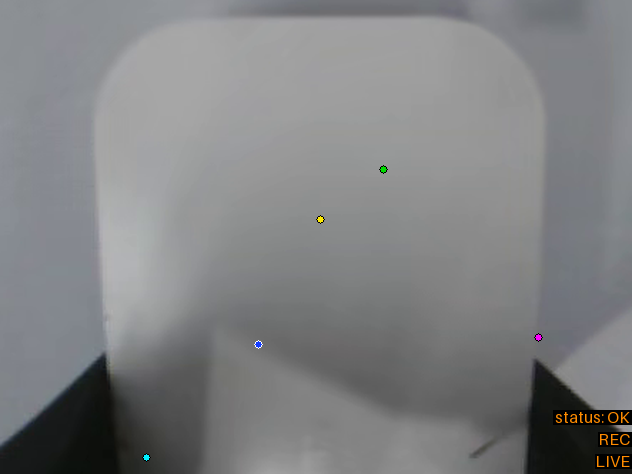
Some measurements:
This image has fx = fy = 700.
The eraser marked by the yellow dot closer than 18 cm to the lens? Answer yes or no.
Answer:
Yes
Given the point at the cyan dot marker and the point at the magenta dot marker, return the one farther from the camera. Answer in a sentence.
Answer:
Of the point at the cyan dot marker and the point at the magenta dot marker, the one with the larger depth is the point at the magenta dot marker.
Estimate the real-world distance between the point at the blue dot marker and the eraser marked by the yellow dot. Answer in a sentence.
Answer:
Going straight from the point at the blue dot marker to the eraser marked by the yellow dot covers 2.0 cm.
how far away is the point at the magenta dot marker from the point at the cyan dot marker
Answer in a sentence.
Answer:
The estimated distance from the point at the magenta dot marker to the point at the cyan dot marker is 7.1 cm.
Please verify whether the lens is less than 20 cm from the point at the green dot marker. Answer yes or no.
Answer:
Yes
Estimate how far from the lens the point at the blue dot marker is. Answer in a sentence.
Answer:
The distance between the camera and the point at the blue dot marker comes out to 10.0 cm.
